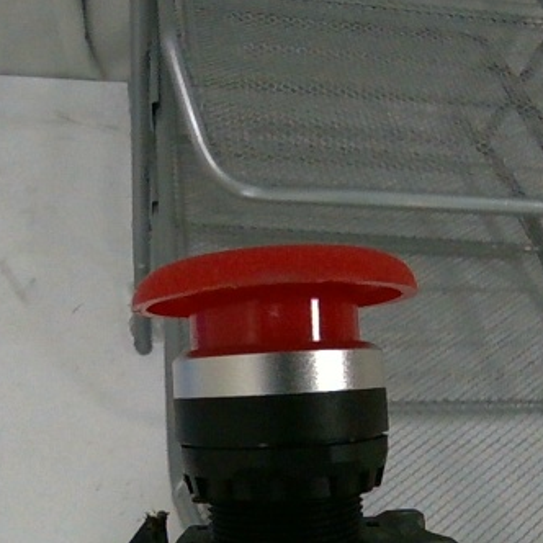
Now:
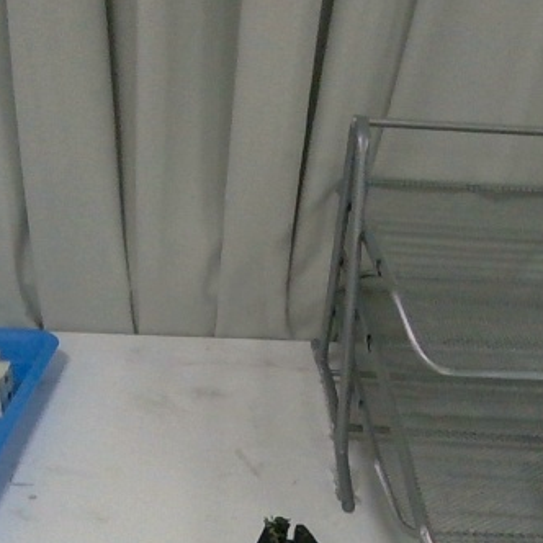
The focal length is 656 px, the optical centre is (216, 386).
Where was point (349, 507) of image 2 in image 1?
[144, 347]
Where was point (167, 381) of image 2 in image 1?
out of view
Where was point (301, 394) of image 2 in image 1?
[104, 169]
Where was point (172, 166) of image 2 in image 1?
out of view
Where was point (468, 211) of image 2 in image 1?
out of view
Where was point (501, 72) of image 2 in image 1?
out of view
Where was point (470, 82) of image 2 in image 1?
out of view
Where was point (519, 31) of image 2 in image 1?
out of view
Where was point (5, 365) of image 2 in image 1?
out of view
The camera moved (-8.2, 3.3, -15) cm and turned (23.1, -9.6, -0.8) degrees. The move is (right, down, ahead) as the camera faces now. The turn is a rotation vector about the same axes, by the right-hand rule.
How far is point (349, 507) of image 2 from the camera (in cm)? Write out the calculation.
In image 1: (144, 347)
Lens distortion: small
With the camera's turn undone = (144, 347) rotated by (-23.1, 9.6, 0.8) degrees = (253, 621)
Disparity in y = 621 - 507 = 114 px
Pixels from centre = 621 - 386 = 235 px
Depth = (focal length * move down - pixels from centre * move ahead) / disparity = (656 * 3.3 - 235 * (-15)) / 114 = (2164.8 - (-3525)) / 114 = 5689.8 / 114 = 49.9 cm
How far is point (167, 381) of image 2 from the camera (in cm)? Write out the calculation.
In image 1: out of view, so can't triangulate
Depth: about 66.2 cm
